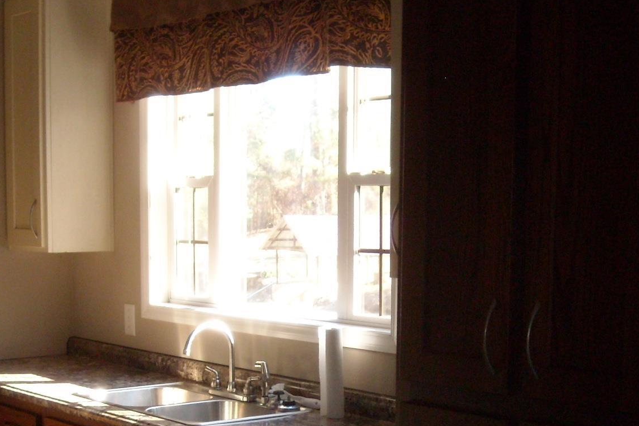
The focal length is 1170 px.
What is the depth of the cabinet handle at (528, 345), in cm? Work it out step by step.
Edge pixels: (537, 302), (535, 379)
Real size ≈ 14.8 cm
Size in pixels = √((537 − 535)² + (379 − 302)²) = 77 px
Distance from the camera = focal length × real size ÷ size in pixels = 1170 × 14.8 ÷ 77 = 224.9 cm
